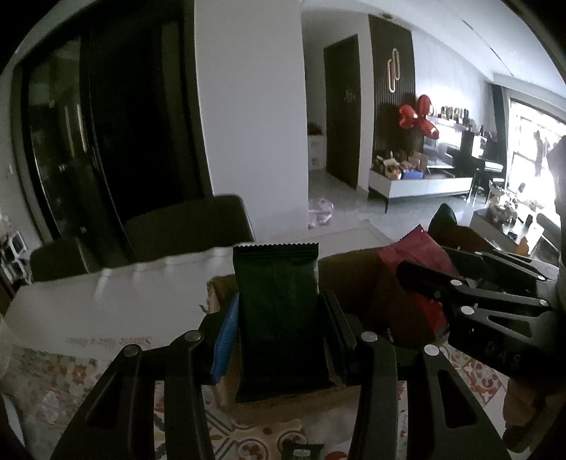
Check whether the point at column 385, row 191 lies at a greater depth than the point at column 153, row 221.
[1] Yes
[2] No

1

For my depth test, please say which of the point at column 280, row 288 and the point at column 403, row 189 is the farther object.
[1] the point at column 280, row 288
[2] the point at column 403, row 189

2

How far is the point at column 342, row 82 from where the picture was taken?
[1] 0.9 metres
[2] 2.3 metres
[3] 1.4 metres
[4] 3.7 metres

2

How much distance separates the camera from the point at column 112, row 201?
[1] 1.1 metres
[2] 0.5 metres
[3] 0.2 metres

1

